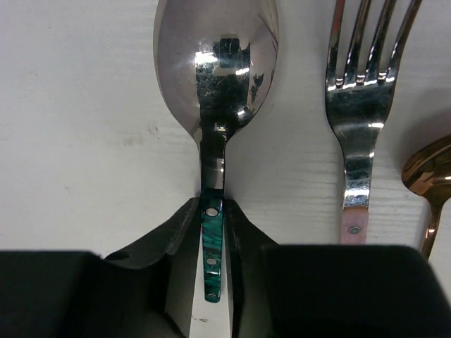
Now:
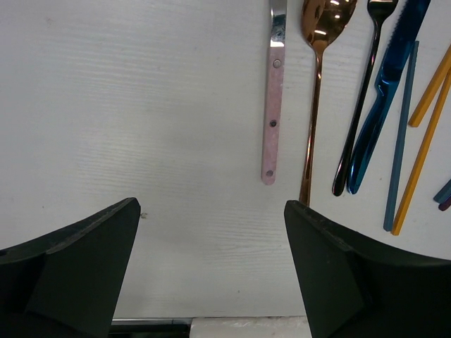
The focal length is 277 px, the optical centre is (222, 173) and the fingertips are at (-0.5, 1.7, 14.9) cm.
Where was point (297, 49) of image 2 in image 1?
[392, 198]
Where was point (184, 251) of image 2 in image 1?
out of view
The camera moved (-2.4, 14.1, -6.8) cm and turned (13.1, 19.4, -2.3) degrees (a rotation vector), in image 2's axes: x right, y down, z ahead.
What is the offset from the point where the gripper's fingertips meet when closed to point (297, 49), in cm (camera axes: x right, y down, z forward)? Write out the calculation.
Match in image 1: (392, 198)
Lens distortion: small
With the camera's turn undone = (392, 198) rotated by (-13.1, -19.4, 2.3) degrees = (284, 262)
Disparity in y = 262 - 49 = 213 px
Pixels from centre = 262 - 173 = 89 px
Depth = (focal length * move down - pixels from centre * move ahead) / disparity = (277 * 14.1 - 89 * (-6.8)) / 213 = (3905.7 - (-605.2)) / 213 = 4510.9 / 213 = 21.2 cm
Right of the camera = (x - centre x) * depth / focal length = (297 - 222) * 21.2 / 277 = 5.7 cm
Down from the camera = (y - centre y) * depth / focal length = (49 - 173) * 21.2 / 277 = -9.5 cm
Offset = (right, down, depth) - fingertips = (5.7, -9.5, 21.2) - (-0.5, 1.7, 14.9) = (6.2, -11.2, 6.3) cm
Between the fingers? no
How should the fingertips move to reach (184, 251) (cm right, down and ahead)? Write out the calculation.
Match in image 1: out of view, so can't triangulate
Depth: about 27.6 cm
Right of the camera = (x - centre x) * depth / focal length = (184 - 222) * 27.6 / 277 = -3.8 cm
Down from the camera = (y - centre y) * depth / focal length = (251 - 173) * 27.6 / 277 = 7.8 cm
Offset = (right, down, depth) - fingertips = (-3.8, 7.8, 27.6) - (-0.5, 1.7, 14.9) = (-3.3, 6.1, 12.7) cm
Between the fingers? no
